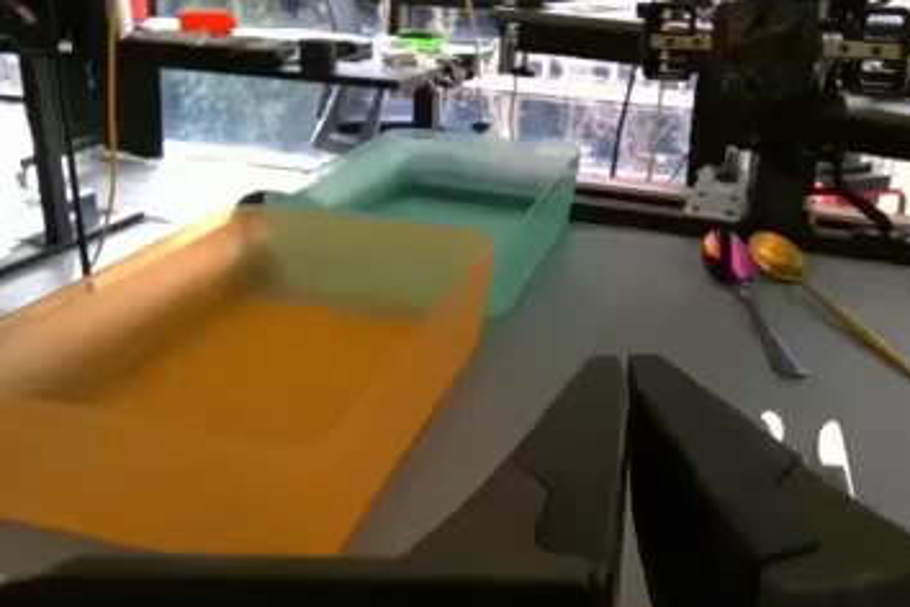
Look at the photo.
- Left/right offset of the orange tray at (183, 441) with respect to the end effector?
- left by 5.7 in
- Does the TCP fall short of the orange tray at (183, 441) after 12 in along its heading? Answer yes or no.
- no
